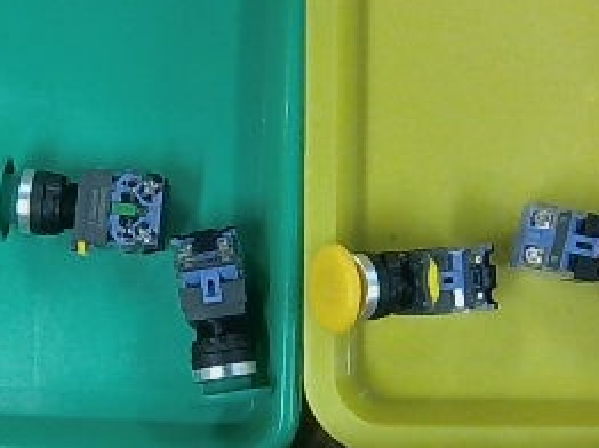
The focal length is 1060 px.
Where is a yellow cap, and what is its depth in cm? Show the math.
Position in the image: (334, 280)
Opposite edges: (336, 245), (336, 332)
Apparent size = 332 − 245 = 87 px
Physical size ≈ 3.7 cm
Depth = focal length × physical size ÷ apparent size = 1060 × 3.7 ÷ 87 = 45.1 cm
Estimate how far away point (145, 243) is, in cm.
47.5
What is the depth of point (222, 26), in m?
0.495
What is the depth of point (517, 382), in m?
0.498
